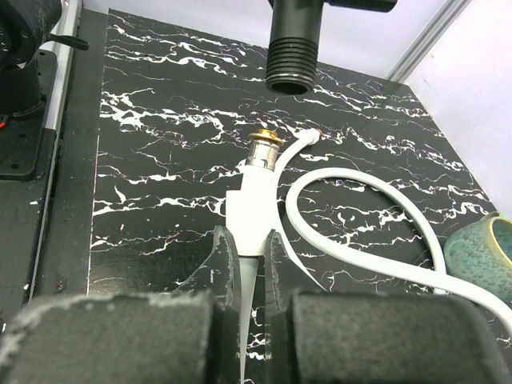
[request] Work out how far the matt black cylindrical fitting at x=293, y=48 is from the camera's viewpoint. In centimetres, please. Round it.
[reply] ~12 centimetres
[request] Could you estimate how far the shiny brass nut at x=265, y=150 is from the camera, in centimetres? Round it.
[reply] ~14 centimetres
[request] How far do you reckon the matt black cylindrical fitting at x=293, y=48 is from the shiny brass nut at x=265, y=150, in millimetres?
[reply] ~42 millimetres
